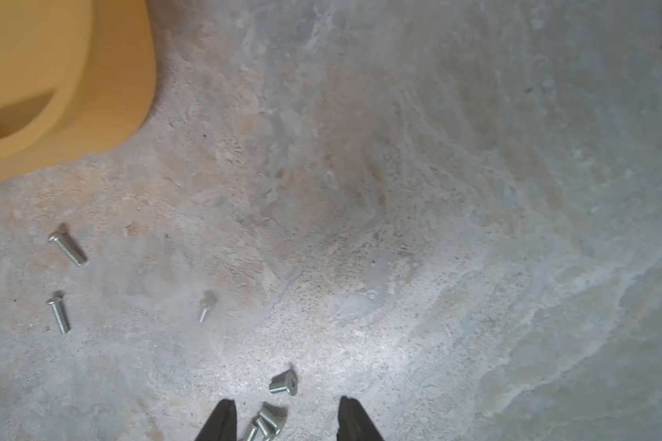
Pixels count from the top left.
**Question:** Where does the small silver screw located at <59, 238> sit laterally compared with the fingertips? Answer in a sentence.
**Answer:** The lateral move that lines the hand up with the small silver screw located at <59, 238> is 139 millimeters left.

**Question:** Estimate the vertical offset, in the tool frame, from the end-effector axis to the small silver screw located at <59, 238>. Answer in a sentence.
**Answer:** According to the wrist camera, the small silver screw located at <59, 238> sits relative to the claw's center line at 5 millimeters up.

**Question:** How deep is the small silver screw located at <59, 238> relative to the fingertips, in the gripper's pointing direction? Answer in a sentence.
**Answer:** Ignoring sideways offset, the small silver screw located at <59, 238> is ahead of the fingertips along the gripper's pointing direction by 102 millimeters.

